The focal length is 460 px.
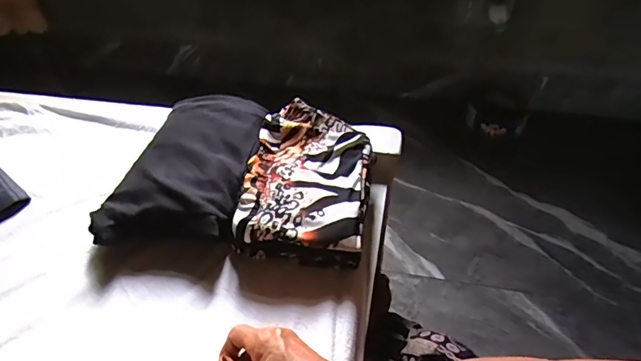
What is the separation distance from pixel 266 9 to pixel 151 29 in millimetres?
492

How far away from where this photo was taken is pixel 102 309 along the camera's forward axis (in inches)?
19.96

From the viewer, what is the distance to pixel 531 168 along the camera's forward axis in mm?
1637

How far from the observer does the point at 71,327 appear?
1.619 feet

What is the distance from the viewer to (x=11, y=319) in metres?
0.500

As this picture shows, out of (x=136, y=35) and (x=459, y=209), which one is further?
(x=136, y=35)

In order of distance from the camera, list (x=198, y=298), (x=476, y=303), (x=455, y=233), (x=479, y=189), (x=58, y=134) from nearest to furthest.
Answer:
(x=198, y=298), (x=58, y=134), (x=476, y=303), (x=455, y=233), (x=479, y=189)

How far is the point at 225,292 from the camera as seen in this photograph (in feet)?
1.700

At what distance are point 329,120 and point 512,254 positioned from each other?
874 millimetres

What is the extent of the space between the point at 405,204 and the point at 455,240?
192 mm

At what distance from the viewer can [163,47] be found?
1.938m

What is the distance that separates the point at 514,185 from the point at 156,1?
1530 millimetres

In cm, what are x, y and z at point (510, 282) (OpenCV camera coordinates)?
(49.2, 26.5, 118.5)

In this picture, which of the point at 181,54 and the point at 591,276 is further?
the point at 181,54

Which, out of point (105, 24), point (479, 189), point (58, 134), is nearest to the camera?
point (58, 134)

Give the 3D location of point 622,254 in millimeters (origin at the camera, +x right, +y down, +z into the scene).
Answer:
(867, 212, 1313)

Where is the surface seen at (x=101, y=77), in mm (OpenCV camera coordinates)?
(-971, -457, 2022)

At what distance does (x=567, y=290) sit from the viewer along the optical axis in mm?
1176

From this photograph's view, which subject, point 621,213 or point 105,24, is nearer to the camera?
point 621,213

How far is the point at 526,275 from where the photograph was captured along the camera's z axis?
1213 millimetres

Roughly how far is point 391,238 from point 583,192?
0.802 meters

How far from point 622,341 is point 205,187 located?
1021 mm

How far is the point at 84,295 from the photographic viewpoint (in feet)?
1.703
